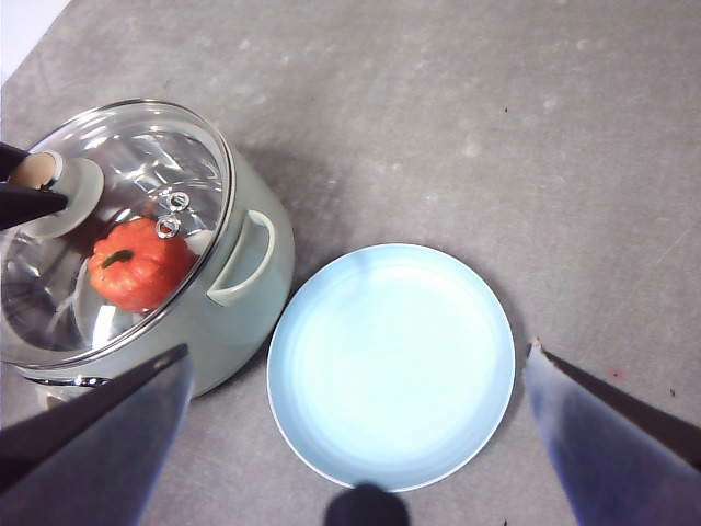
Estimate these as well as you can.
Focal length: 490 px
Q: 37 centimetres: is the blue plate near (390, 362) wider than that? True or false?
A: False.
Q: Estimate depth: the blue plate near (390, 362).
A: ~41.0 centimetres.
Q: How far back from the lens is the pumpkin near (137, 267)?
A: ~39.7 centimetres.
